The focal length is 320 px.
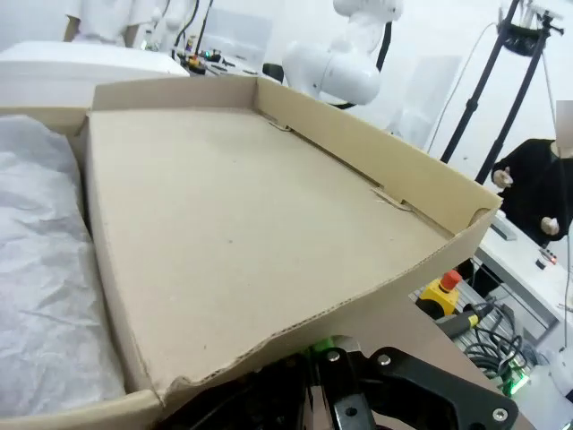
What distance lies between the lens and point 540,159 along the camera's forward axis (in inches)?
51.56

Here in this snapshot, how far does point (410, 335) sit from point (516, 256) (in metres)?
0.812

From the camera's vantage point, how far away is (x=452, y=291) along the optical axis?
65.5cm

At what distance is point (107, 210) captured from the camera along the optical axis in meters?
0.170

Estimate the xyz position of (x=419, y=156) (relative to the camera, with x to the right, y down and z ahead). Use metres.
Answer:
(0.097, -0.059, 0.233)

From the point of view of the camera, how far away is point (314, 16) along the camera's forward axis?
2.535 m

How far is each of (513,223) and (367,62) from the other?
127.6cm

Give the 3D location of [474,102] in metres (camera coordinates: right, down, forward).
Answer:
(0.615, -0.441, 0.918)

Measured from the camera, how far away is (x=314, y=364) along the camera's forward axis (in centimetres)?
10.3

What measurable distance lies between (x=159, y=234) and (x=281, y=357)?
0.100m

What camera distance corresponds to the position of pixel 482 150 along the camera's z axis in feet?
7.139

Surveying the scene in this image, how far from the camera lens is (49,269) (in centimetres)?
15.6

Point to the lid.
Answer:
[242, 233]

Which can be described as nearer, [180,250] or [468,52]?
[180,250]

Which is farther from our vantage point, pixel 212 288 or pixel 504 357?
pixel 504 357

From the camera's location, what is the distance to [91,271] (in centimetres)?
19.3

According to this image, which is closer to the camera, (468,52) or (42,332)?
(42,332)

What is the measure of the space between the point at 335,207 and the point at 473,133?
8.314ft
